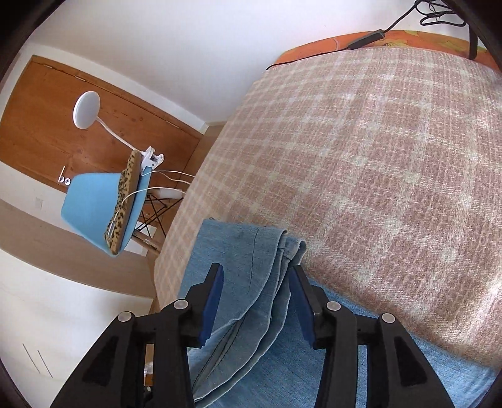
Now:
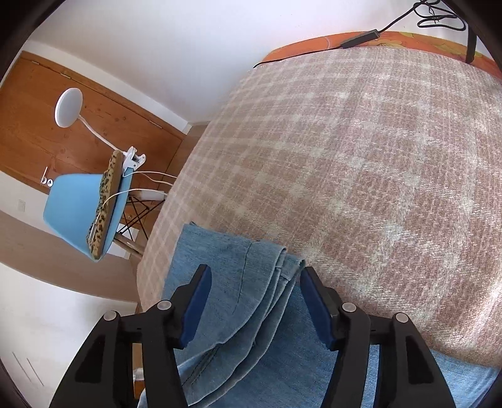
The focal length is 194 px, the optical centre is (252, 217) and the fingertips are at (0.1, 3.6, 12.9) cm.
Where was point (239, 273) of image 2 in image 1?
[249, 256]
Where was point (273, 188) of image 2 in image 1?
[284, 186]
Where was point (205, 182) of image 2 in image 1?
[222, 181]
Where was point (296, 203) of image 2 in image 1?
[305, 199]
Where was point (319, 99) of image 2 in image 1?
[327, 101]
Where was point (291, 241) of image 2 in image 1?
[299, 234]
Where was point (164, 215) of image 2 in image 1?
[182, 213]
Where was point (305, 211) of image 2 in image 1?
[312, 206]
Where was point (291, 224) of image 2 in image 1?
[300, 219]
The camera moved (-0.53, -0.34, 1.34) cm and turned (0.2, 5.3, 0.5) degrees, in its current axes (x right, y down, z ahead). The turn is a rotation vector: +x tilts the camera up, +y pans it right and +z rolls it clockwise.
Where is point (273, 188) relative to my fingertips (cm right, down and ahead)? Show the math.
Match in image 1: (284, 186)
Lens distortion: small
Corrected for the turn = (284, 186) rotated by (-0.2, -5.3, -0.5) degrees = (266, 187)
Disparity in x = 266 − 273 = -7 px, too small to triangulate
Estimated depth ≈ 17.2 cm
Right of the camera = (x − centre x) × depth / focal length = (273 − 252) × 17.2 / 194 = 1.9 cm
Down from the camera = (y − centre y) × depth / focal length = (188 − 217) × 17.2 / 194 = -2.6 cm
From the fingertips = (right, down, depth) − fingertips = (1.9, -2.6, 17.2) − (0.1, 3.6, 12.9) = (1.8, -6.2, 4.3) cm
Between the fingers? no
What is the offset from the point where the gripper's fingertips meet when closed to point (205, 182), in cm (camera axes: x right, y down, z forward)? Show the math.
Match in image 1: (222, 181)
Lens distortion: small
Corrected for the turn = (222, 181) rotated by (-0.2, -5.3, -0.5) degrees = (203, 181)
Disparity in x = 203 − 205 = -2 px, too small to triangulate
Estimated depth ≈ 25.7 cm
Right of the camera ≈ -6.4 cm
Down from the camera ≈ -4.7 cm
From the fingertips = (right, down, depth) − fingertips = (-6.4, -4.7, 25.7) − (0.1, 3.6, 12.9) = (-6.5, -8.3, 12.8) cm
Between the fingers? no
